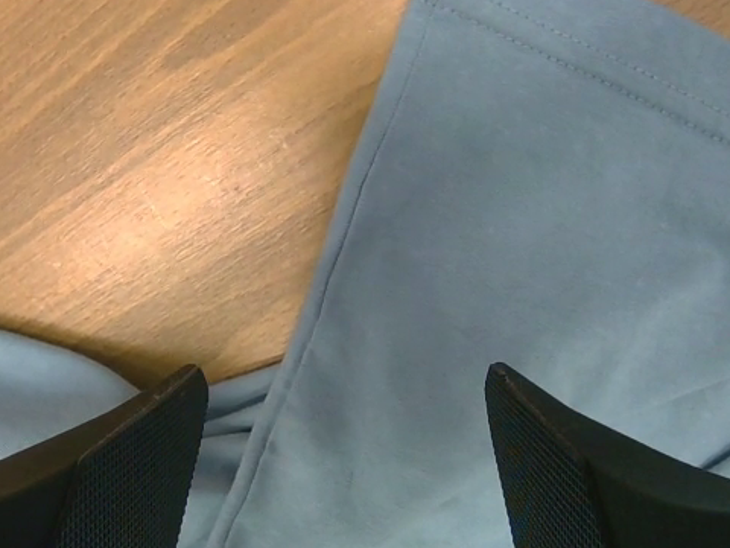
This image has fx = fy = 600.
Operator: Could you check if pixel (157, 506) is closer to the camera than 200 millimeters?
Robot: Yes.
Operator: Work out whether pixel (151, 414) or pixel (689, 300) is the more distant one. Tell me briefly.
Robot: The more distant is pixel (689, 300).
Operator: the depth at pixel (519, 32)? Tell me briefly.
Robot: Around 165 millimeters.
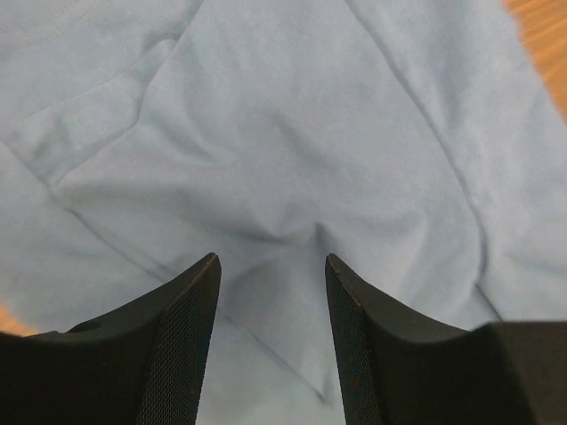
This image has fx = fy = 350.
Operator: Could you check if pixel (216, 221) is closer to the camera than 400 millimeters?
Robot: Yes.
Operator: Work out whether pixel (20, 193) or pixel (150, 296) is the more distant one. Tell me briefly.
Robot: The more distant is pixel (20, 193).
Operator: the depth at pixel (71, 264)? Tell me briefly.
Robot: Around 167 millimeters.
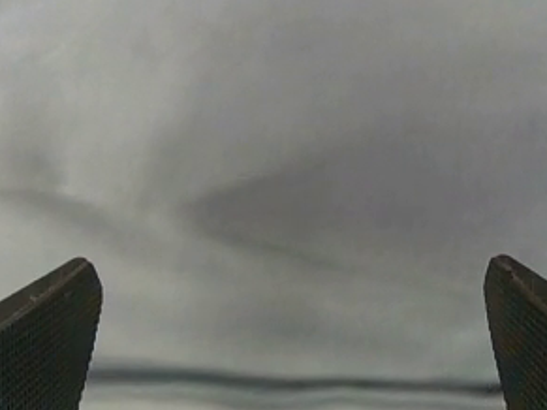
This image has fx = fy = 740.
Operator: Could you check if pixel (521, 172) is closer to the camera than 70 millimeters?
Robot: No.
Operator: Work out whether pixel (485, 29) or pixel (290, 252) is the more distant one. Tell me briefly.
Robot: The more distant is pixel (290, 252).
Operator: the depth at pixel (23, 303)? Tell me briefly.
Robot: Around 122 millimeters.
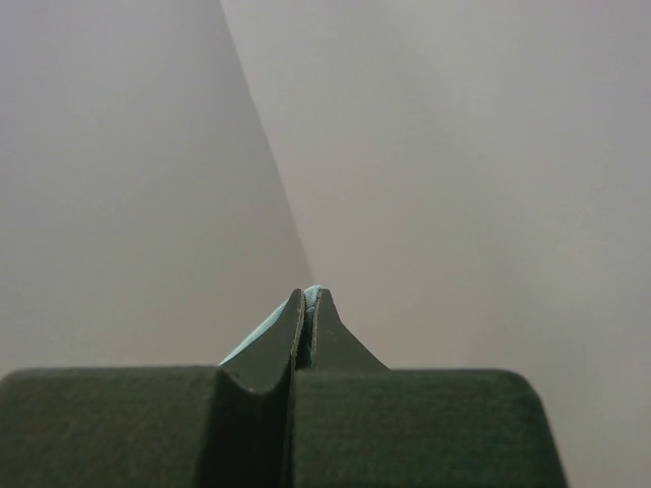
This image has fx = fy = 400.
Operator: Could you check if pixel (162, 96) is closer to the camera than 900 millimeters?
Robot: Yes.
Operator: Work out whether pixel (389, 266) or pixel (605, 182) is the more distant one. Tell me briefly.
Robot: The more distant is pixel (389, 266).
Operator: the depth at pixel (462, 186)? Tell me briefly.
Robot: Around 384 millimeters.
